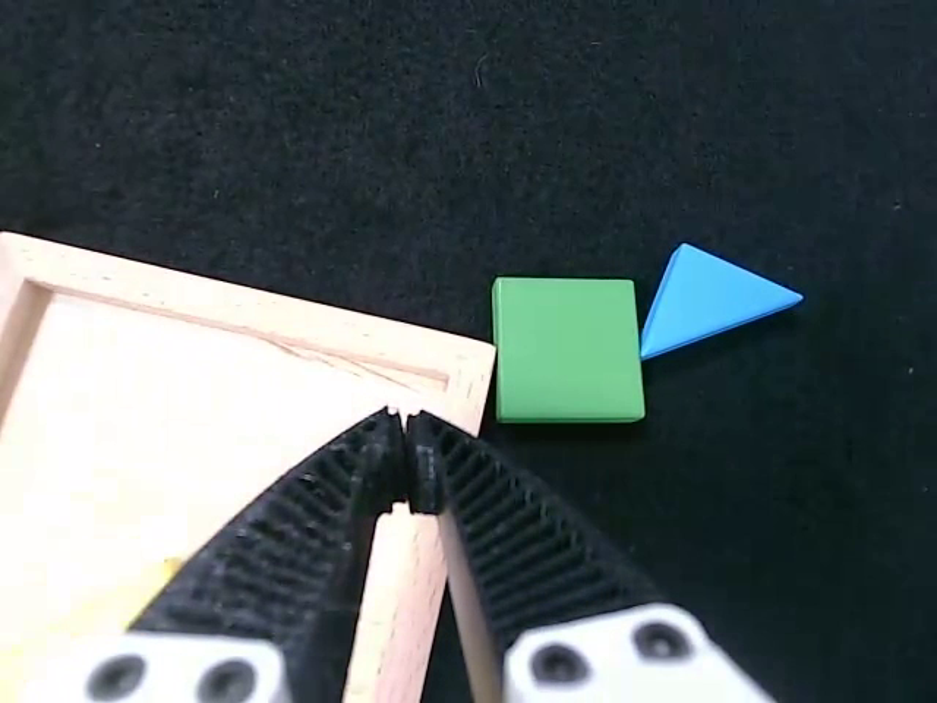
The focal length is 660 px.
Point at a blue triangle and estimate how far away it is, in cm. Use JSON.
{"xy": [712, 302], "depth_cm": 17.0}
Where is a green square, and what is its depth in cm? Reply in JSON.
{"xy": [568, 349], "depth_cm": 16.3}
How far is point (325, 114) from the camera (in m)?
0.18
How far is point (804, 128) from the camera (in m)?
0.20
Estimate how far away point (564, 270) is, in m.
0.18
